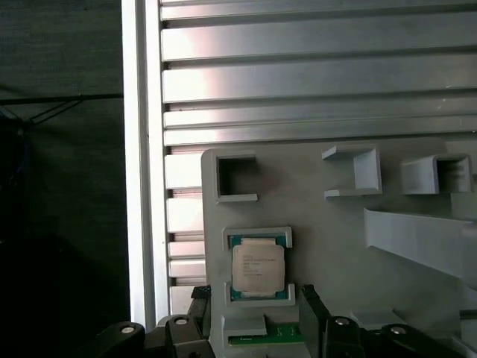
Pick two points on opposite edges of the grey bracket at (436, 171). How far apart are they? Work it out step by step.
Real span ≈ 2.9 cm
Endpoints: (436, 155), (438, 193)
Span in pixels = √((438 - 436)² + (193 - 155)²) = 38 px
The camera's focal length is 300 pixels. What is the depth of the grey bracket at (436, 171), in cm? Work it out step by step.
Distance from the camera = focal length × real span / span in pixels = 300 × 2.9 / 38 = 22.9 cm
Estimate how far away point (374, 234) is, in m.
0.246
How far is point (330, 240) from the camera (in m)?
0.258
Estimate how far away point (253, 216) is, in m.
0.261
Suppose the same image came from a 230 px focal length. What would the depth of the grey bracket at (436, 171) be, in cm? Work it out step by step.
Distance from the camera = focal length × real span / span in pixels = 230 × 2.9 / 38 = 17.6 cm
